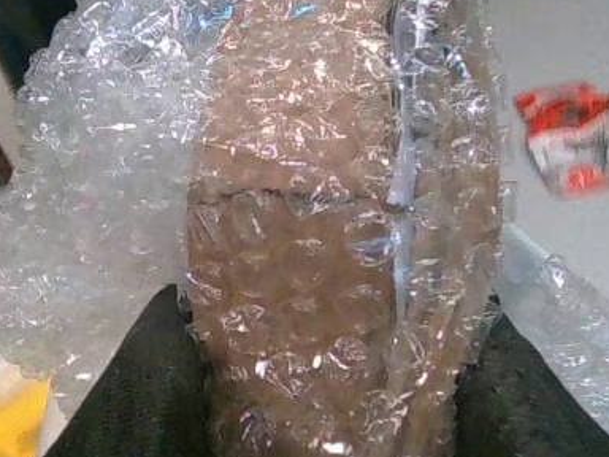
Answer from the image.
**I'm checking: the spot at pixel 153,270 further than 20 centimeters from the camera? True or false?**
false

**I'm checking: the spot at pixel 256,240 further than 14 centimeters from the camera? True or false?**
false

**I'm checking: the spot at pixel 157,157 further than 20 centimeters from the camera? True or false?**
false

